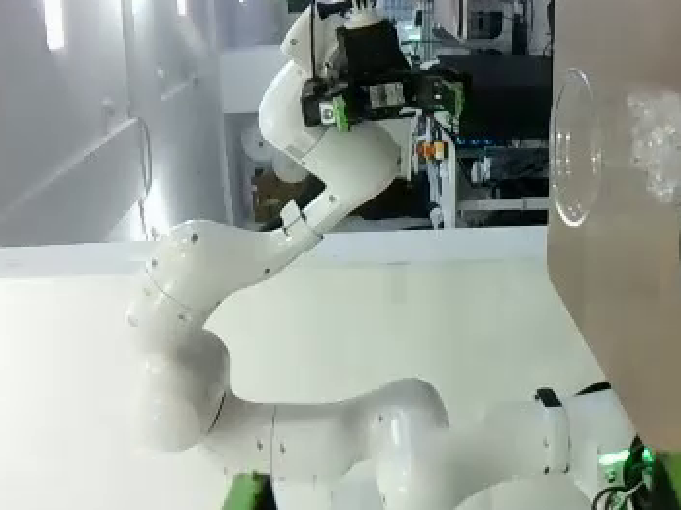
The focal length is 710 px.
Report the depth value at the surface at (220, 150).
Approximately 4.85 m.

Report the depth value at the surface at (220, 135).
Approximately 4.84 m.

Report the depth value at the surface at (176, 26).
Approximately 4.03 m.

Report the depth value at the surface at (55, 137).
Approximately 2.89 m.

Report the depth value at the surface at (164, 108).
Approximately 4.03 m.

